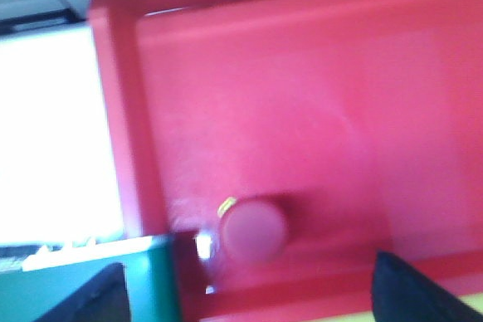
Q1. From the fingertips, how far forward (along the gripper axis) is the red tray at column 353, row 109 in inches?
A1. approx. 7.9 inches

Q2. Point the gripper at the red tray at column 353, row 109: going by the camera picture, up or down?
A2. up

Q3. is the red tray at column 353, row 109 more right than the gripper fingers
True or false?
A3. true

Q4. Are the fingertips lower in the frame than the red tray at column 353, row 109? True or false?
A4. true

